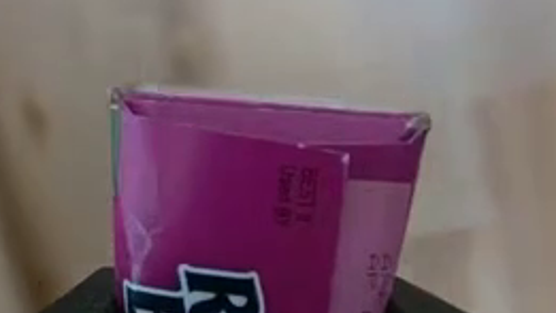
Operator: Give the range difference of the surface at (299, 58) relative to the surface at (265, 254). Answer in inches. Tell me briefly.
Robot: 7.4 inches behind.
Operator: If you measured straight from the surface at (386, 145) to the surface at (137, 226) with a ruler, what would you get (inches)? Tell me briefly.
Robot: Best guess: 1.3 inches.
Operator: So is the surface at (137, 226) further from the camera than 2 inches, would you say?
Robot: yes
